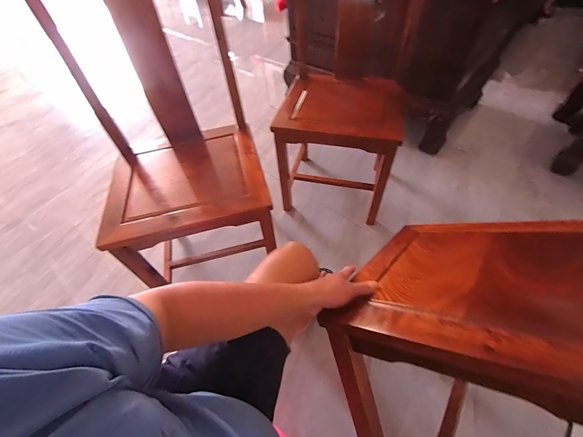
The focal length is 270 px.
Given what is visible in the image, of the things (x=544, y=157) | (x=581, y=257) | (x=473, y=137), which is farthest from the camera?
(x=473, y=137)

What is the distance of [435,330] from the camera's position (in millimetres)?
364

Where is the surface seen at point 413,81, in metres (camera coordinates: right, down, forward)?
(0.631, -0.711, 1.389)

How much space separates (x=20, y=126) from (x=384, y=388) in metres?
2.93

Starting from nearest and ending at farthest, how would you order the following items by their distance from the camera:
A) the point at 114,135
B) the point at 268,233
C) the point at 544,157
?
the point at 268,233 < the point at 114,135 < the point at 544,157

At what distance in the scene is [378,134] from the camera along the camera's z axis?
90.3cm

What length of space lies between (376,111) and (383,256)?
0.62 m

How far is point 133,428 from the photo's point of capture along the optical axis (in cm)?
18.2

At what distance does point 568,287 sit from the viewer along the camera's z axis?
380 millimetres

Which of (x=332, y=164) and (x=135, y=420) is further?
(x=332, y=164)

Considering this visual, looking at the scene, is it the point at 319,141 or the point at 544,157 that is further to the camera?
the point at 544,157

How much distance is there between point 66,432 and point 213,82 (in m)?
2.46

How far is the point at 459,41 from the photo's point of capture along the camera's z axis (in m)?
1.21

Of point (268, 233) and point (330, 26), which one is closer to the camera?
point (268, 233)

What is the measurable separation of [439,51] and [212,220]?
133.7 cm

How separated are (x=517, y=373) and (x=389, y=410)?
2.252 feet

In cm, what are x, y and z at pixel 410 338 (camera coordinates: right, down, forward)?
(16.4, 16.4, 36.6)

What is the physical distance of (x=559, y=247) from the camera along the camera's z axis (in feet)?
1.56

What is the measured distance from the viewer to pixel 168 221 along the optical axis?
72.9 cm

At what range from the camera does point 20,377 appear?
145mm

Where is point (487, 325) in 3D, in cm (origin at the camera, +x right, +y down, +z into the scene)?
(25.3, 13.9, 34.6)

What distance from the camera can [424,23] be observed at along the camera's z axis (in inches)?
48.52

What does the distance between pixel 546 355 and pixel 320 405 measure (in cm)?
69.7
